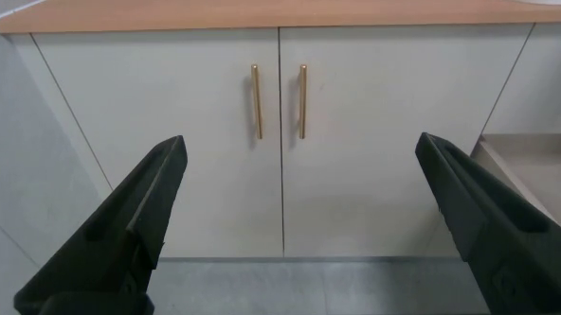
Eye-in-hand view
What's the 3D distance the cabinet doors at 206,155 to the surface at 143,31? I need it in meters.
0.266 meters
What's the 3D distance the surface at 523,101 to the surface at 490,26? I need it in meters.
0.187 meters
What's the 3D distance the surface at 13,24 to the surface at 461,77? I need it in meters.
0.748 meters
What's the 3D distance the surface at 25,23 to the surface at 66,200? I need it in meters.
0.338 meters
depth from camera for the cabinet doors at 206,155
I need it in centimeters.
66.3 centimeters
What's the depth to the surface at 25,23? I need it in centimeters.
48.9 centimeters
